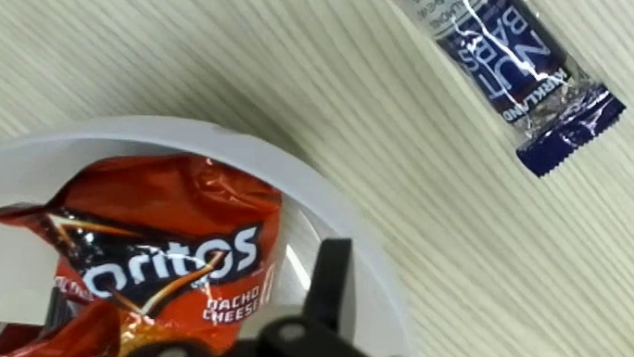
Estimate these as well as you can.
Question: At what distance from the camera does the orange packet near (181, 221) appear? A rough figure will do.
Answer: 26 centimetres.

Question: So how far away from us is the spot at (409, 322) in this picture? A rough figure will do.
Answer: 23 centimetres.

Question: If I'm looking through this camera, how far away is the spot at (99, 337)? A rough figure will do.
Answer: 29 centimetres.

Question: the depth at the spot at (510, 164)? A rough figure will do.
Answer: 29 centimetres.

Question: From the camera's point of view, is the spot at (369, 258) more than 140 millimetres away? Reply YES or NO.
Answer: YES.

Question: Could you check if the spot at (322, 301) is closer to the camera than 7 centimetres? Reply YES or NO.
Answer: NO.

